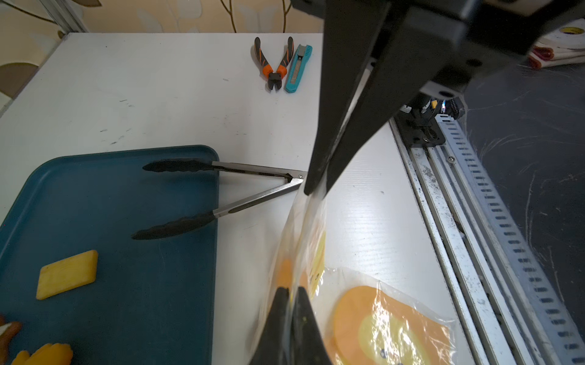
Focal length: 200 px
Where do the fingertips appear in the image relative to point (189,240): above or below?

Below.

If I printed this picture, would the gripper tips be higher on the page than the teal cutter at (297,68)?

No.

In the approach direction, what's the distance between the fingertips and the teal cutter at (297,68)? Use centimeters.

Approximately 41.7 centimeters.

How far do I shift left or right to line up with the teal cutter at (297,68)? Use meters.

Right: 0.012 meters.

